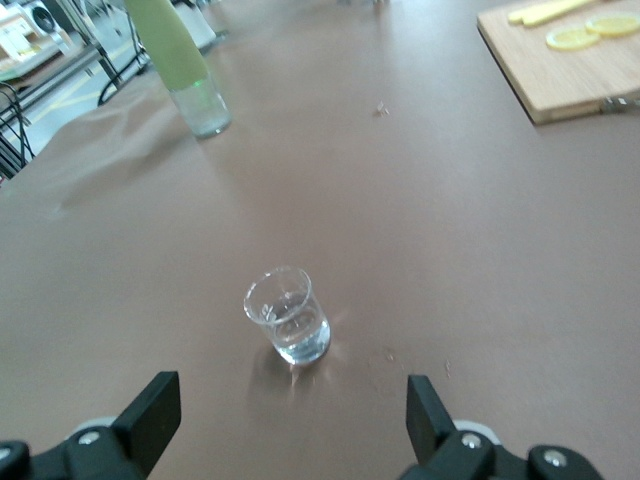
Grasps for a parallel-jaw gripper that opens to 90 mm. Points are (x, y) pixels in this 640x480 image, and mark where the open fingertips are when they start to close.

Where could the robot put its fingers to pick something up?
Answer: [[244, 329], [328, 289]]

